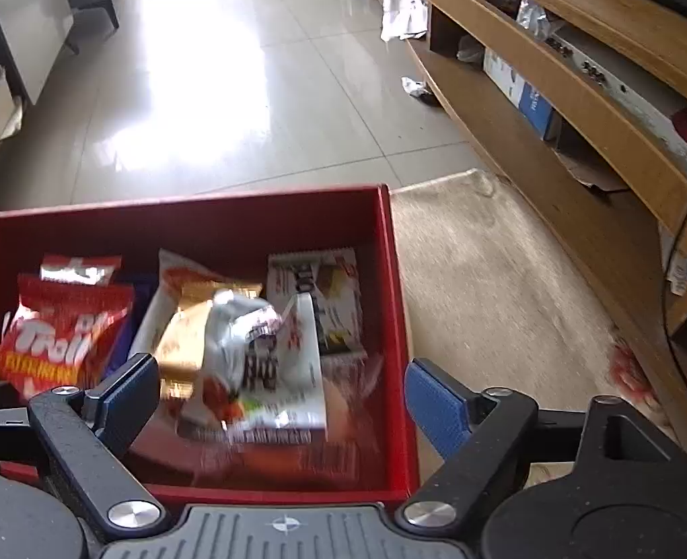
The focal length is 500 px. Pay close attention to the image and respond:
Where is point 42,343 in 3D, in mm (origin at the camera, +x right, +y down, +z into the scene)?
(-156, 35, 227)

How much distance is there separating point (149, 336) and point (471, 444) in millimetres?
223

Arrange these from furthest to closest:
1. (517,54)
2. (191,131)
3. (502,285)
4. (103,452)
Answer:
1. (191,131)
2. (517,54)
3. (502,285)
4. (103,452)

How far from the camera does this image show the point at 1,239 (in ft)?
0.977

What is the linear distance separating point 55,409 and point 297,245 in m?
0.250

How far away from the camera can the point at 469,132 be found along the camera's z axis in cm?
71.0

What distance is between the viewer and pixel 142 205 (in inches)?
11.56

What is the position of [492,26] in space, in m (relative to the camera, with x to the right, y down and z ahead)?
(0.208, -0.333, 0.594)

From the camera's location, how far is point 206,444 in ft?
0.704

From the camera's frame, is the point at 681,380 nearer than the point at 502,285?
No

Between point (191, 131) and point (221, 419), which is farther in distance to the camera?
point (191, 131)

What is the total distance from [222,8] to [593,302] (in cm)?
156.7

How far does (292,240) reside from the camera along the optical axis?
31.9 centimetres

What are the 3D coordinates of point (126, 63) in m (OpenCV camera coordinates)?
(-0.594, -0.599, 1.207)

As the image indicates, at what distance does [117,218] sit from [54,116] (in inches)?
38.89

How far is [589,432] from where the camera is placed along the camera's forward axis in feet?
0.258

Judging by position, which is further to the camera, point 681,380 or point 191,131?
point 191,131

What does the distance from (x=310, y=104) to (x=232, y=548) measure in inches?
40.68

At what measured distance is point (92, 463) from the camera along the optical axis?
6.5 cm

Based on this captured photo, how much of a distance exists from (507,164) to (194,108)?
695mm

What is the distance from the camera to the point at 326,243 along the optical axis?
32.3 centimetres

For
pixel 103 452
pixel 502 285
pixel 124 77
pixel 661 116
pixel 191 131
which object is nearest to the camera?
pixel 103 452

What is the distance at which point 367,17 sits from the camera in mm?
1337
